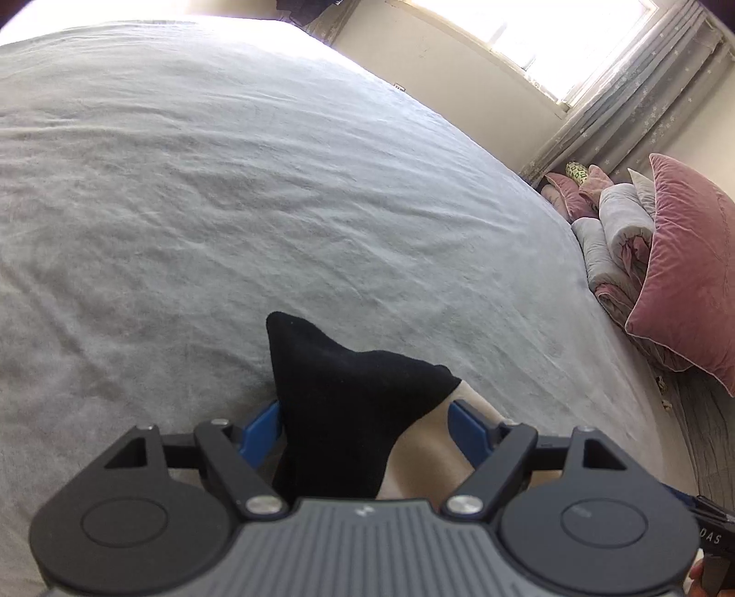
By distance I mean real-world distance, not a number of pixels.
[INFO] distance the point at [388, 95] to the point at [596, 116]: 62.8 inches
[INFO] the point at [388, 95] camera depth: 36.4 inches
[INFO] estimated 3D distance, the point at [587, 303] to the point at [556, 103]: 74.4 inches
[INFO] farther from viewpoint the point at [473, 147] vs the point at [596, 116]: the point at [596, 116]
